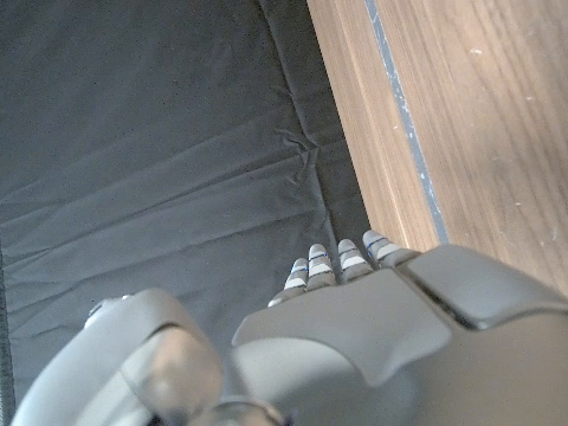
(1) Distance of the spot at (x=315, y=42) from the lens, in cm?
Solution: 55.7 centimetres
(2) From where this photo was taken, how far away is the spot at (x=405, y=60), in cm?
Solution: 23.9 centimetres
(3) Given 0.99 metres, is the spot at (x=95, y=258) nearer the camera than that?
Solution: yes
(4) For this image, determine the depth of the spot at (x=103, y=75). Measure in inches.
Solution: 24.2 inches
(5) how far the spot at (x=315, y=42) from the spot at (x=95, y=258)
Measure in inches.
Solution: 24.8 inches
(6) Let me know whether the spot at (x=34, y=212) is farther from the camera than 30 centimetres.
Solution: yes
